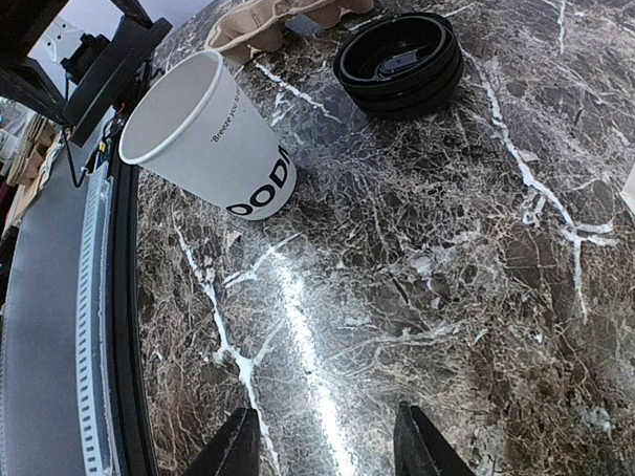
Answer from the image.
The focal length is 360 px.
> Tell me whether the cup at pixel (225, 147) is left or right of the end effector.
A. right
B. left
B
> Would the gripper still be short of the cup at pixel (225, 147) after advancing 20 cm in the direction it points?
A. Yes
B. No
B
